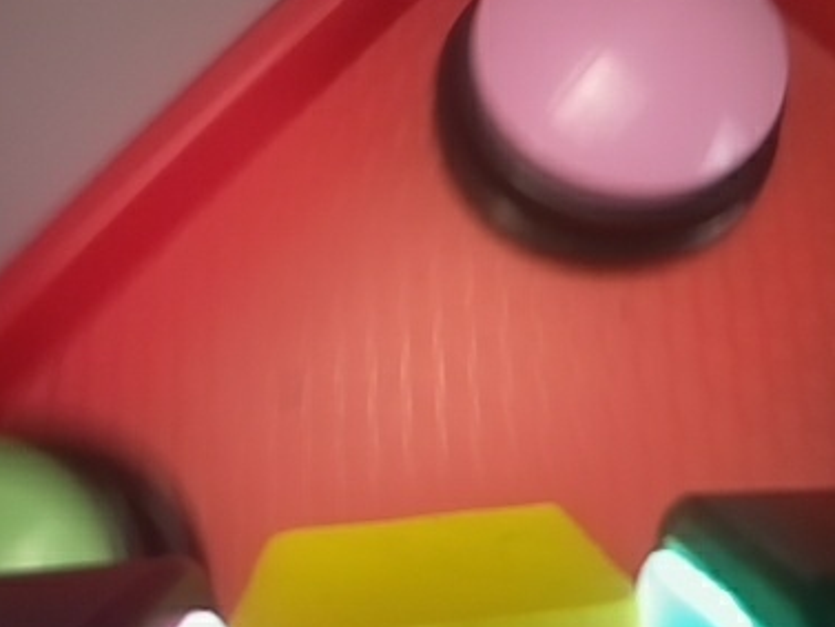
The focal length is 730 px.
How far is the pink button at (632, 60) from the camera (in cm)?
16.8
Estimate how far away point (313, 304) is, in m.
0.192
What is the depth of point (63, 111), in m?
0.173
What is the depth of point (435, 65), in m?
0.203
